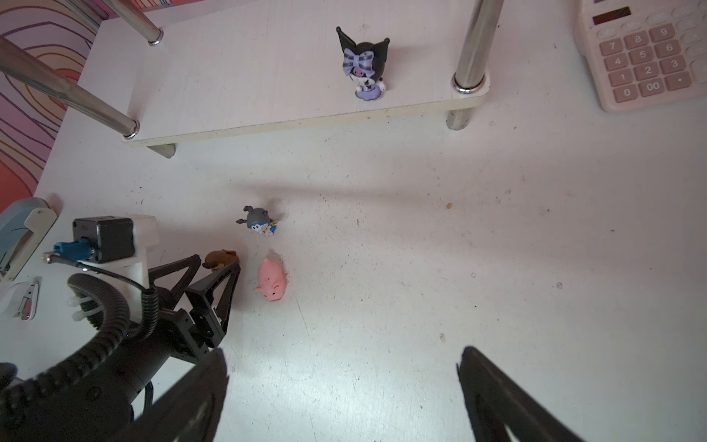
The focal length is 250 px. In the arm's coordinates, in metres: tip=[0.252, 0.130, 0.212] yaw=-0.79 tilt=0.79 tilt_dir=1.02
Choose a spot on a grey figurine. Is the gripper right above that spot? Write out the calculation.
Grey figurine: pixel (259, 221)
Going straight down, the gripper lands at: (384, 321)
Offset right in the image ≈ -0.151 m
Offset up in the image ≈ 0.110 m
Image right, in the arm's axes = (cos(yaw), sin(yaw)) = (cos(-0.79), sin(-0.79)) = (0.704, -0.710)
Image up, in the arm's axes = (-sin(yaw), cos(yaw)) = (0.710, 0.704)
Move = offset right × image right + offset up × image up = -0.151 × (0.704, -0.710) + 0.110 × (0.710, 0.704) = (-0.028, 0.185) m
New position = tip + move = (0.252, 0.130) + (-0.028, 0.185) = (0.224, 0.315) m
Length of the move = √((-0.028)² + 0.185²) = 0.187 m
Lined up (within 0.02 m)? 0.187 ≥ 0.02, so no
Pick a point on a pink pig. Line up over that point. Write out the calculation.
Pink pig: pixel (271, 275)
Going straight down, the gripper lands at: (384, 321)
Offset right in the image ≈ -0.135 m
Offset up in the image ≈ 0.049 m
Image right, in the arm's axes = (cos(yaw), sin(yaw)) = (cos(-0.79), sin(-0.79)) = (0.704, -0.710)
Image up, in the arm's axes = (-sin(yaw), cos(yaw)) = (0.710, 0.704)
Move = offset right × image right + offset up × image up = -0.135 × (0.704, -0.710) + 0.049 × (0.710, 0.704) = (-0.060, 0.130) m
New position = tip + move = (0.252, 0.130) + (-0.060, 0.130) = (0.192, 0.260) m
Length of the move = √((-0.060)² + 0.130²) = 0.143 m
Lined up already (within 0.02 m)? 0.143 ≥ 0.02, so no
